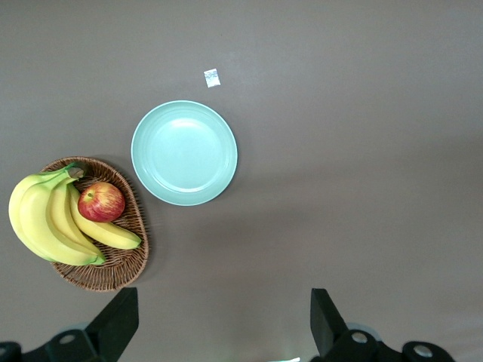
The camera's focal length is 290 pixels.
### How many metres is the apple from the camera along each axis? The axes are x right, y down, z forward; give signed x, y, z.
(-0.251, 0.035, 0.513)

